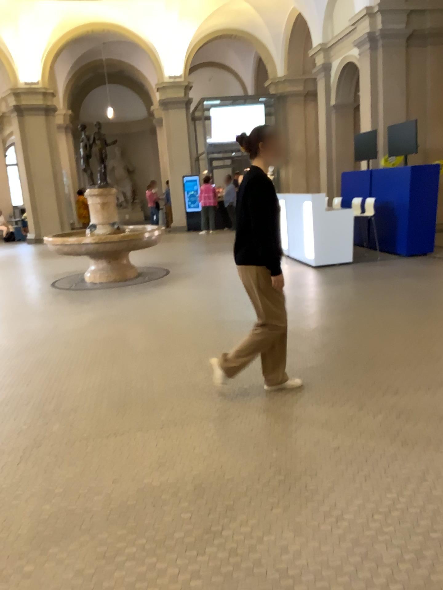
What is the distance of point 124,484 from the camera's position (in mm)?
2441

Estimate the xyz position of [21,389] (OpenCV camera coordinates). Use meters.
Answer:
(-1.53, 0.73, 3.75)

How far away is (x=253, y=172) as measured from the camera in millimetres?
2928

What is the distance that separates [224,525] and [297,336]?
8.51 ft

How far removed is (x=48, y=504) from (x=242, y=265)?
1674 millimetres

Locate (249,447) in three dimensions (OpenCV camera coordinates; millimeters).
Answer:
(146, 837, 2691)

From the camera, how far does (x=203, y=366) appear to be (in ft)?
12.9

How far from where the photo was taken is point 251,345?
3184mm

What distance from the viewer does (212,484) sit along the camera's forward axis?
2.39 meters

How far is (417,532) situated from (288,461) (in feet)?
2.36

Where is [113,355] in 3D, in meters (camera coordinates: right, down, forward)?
(-0.96, 0.54, 4.35)

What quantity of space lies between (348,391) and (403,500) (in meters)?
1.14

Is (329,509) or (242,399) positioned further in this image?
(242,399)

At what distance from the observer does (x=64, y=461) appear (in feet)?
8.83

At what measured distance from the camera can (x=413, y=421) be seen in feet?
9.29

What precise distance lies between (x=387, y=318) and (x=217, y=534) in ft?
10.9

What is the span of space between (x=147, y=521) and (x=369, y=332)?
2.93 metres

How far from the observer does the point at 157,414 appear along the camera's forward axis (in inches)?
124

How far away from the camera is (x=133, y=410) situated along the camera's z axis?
324 centimetres
